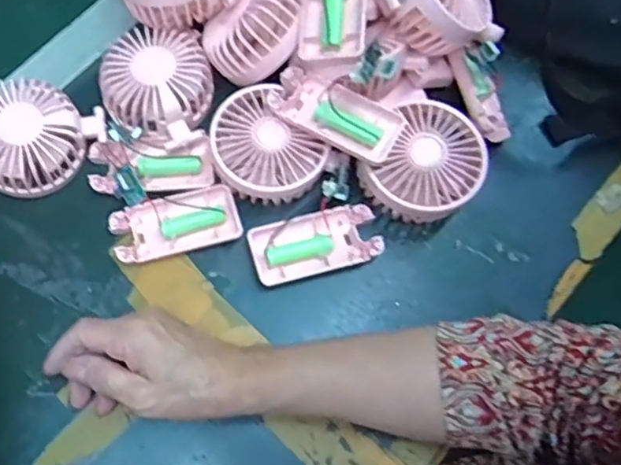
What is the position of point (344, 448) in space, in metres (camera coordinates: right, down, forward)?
(0.022, 0.147, 0.419)

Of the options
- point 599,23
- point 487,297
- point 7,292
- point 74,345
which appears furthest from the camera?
point 599,23

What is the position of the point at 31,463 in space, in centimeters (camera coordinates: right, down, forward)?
(-18.8, 15.8, 38.2)

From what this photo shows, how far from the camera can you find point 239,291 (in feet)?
1.45

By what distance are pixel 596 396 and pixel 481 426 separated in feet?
0.21

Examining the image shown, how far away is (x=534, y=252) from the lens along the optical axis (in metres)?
0.49

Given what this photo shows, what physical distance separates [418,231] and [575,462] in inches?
7.22

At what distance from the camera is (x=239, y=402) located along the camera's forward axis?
372mm

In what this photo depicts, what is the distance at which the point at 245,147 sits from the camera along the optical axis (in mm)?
442

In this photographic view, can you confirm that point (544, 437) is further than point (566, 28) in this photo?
No

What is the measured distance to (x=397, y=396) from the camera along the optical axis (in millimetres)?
385

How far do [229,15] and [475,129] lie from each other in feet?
0.66

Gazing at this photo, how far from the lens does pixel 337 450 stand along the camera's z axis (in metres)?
0.42

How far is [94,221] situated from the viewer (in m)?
0.45

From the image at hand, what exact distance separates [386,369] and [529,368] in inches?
3.25

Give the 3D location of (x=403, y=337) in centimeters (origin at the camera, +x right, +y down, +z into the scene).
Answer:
(5.7, 6.8, 40.4)

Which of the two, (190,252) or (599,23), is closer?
(190,252)

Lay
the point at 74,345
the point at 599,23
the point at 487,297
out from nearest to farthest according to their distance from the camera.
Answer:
the point at 74,345 < the point at 487,297 < the point at 599,23

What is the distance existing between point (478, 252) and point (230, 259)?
0.615 feet

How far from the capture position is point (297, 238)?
473 mm

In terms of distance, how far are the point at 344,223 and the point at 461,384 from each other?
14.7cm

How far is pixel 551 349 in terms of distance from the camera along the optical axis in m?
0.39

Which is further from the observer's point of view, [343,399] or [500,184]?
[500,184]
